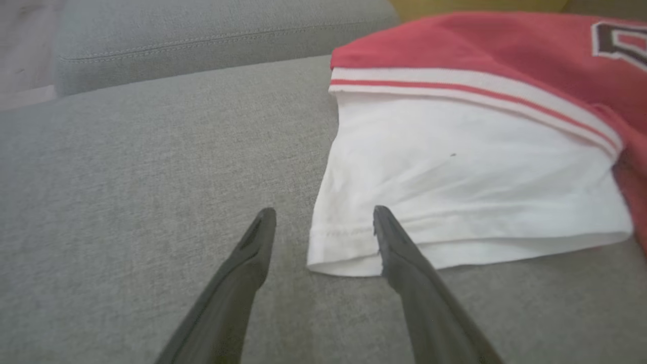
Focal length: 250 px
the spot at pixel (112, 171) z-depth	133 mm
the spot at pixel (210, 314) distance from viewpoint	61 mm
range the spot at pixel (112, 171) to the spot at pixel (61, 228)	37 mm
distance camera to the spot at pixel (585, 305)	106 mm
